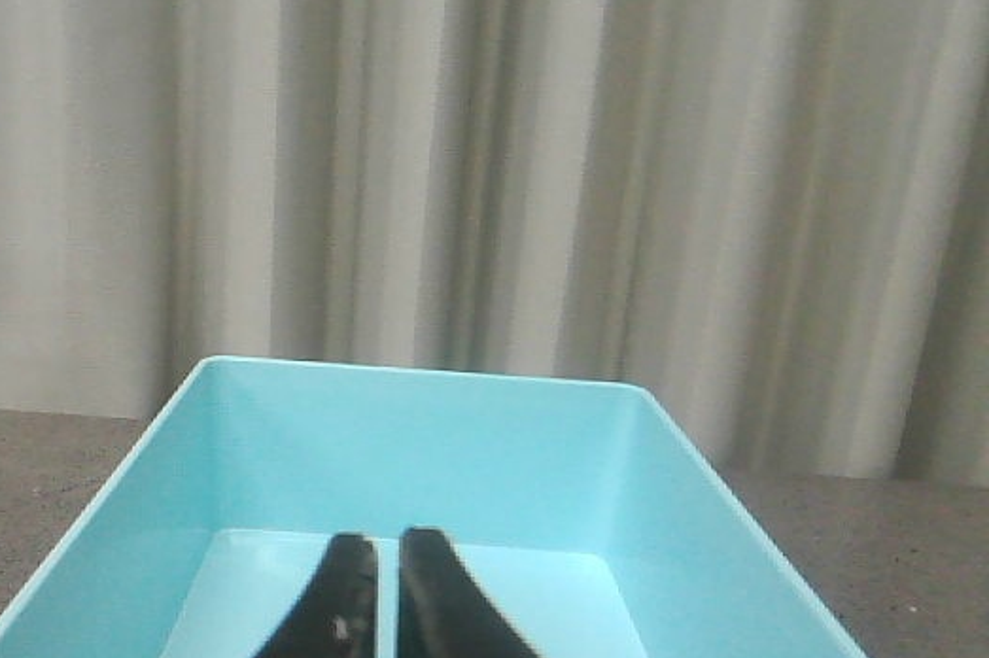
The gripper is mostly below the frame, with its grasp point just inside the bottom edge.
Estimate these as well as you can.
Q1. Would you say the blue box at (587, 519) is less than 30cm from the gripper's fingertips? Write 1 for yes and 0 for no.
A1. 0

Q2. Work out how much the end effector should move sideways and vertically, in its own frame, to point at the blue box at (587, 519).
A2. right 11.7cm; down 18.3cm

